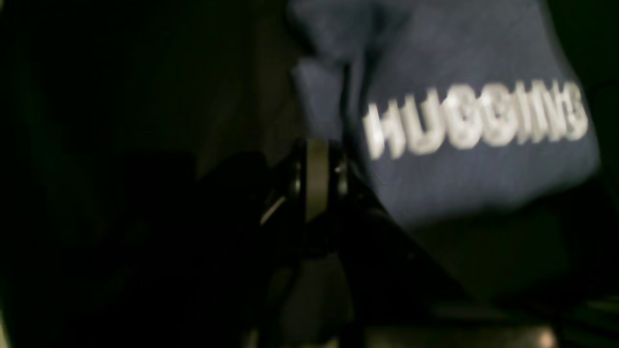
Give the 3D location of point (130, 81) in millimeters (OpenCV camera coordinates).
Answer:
(-144, -74, 203)

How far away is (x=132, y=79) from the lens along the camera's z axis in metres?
0.204

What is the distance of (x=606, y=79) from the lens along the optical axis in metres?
0.272

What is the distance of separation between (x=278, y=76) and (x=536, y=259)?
27.8 centimetres

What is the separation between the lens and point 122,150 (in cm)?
19.4

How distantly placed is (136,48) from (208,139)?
0.095m

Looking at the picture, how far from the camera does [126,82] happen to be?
7.99 inches

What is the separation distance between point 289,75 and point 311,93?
0.025 metres

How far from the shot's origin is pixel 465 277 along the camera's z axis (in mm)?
220

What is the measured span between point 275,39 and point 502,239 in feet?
0.867

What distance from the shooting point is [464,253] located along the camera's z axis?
0.222 m

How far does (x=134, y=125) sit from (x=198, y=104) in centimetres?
4.9

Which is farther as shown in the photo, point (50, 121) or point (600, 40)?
point (600, 40)

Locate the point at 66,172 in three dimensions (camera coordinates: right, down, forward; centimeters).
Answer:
(-17.8, -0.3, 18.7)

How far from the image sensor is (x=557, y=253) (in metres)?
0.235

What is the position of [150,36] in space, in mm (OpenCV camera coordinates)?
(-133, -114, 211)

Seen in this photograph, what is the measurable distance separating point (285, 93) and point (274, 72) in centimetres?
2.0

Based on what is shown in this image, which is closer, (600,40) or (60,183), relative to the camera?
(60,183)

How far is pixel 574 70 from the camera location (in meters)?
0.267

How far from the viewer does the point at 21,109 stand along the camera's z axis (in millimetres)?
189

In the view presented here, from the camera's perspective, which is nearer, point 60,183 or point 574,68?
point 60,183
